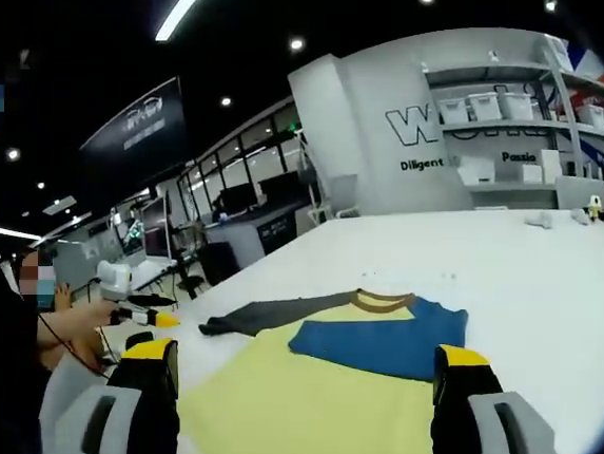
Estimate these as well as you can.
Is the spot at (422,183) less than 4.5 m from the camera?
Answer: yes
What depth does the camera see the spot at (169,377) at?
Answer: 6.5 cm
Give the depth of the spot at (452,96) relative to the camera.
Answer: 173.5 cm
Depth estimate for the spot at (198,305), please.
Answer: 60.5 cm
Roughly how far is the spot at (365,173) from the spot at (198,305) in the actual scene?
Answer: 236.5 cm
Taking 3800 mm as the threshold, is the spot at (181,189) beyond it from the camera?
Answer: yes
